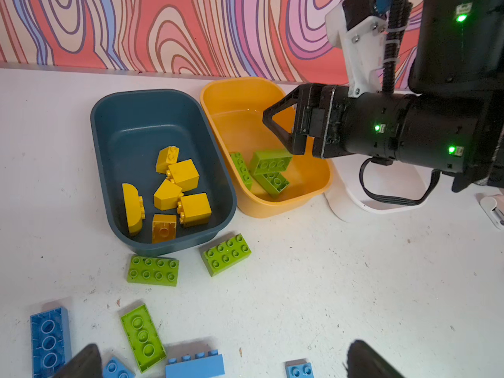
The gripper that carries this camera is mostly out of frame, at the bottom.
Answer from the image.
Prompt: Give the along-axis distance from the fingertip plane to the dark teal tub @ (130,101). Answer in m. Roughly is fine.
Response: 0.38

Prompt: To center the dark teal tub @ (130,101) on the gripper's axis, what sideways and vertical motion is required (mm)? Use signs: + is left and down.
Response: [+139, -52]

